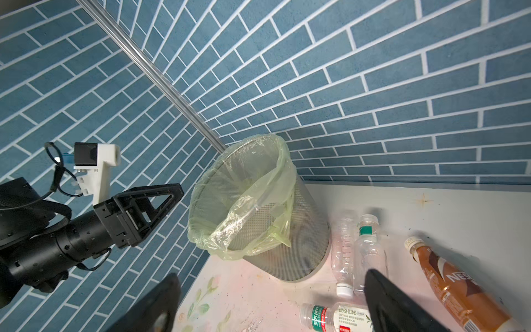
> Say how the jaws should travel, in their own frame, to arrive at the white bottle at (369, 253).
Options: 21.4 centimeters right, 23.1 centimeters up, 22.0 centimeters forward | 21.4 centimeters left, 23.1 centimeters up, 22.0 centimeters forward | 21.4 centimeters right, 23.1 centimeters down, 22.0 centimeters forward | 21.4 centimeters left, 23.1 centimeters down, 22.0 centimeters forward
21.4 centimeters right, 23.1 centimeters down, 22.0 centimeters forward
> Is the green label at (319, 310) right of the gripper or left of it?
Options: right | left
right
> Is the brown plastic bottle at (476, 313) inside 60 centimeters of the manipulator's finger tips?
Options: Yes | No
Yes
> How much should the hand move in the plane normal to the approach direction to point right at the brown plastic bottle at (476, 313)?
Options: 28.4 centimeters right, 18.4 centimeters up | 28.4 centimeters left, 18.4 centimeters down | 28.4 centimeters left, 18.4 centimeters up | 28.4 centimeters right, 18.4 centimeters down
28.4 centimeters right, 18.4 centimeters down
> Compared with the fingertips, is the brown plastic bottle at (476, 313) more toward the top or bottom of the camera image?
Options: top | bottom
bottom
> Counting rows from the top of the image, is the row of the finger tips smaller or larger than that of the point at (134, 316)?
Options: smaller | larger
smaller
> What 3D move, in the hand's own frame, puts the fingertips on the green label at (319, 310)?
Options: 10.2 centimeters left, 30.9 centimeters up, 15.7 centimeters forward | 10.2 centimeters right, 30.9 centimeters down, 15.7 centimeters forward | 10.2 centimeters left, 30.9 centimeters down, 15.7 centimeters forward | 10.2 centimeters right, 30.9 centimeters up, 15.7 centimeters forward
10.2 centimeters right, 30.9 centimeters down, 15.7 centimeters forward
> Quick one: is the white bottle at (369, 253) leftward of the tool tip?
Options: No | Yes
No
